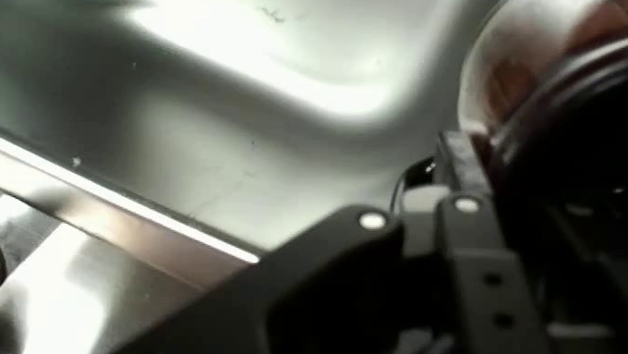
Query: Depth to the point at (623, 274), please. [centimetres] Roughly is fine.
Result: I'd estimate 10 centimetres.
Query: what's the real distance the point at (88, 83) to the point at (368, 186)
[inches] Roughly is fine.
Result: 7 inches
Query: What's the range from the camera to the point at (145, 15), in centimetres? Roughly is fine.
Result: It's 45 centimetres away.
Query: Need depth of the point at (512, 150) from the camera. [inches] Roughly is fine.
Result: Around 6 inches.
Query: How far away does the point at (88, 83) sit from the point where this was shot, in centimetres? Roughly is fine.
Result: I'd say 42 centimetres.
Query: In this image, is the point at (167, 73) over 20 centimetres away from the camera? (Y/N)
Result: Y
